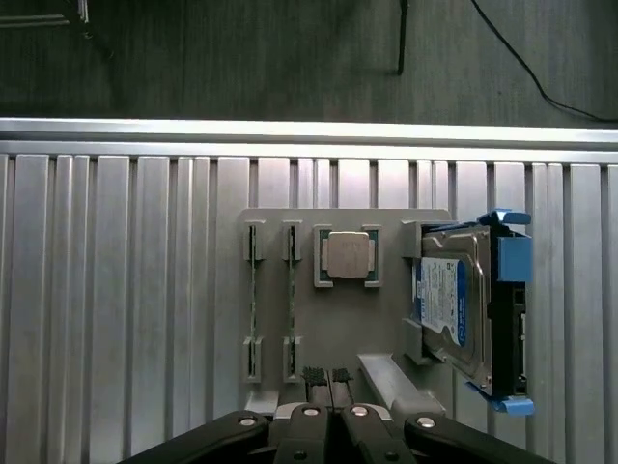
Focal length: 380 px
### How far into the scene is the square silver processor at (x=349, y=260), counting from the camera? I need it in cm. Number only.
35.5

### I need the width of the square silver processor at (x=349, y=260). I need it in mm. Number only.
44

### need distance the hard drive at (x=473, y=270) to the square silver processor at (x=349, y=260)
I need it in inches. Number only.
5.2

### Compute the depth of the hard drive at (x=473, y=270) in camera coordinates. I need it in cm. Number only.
24.1

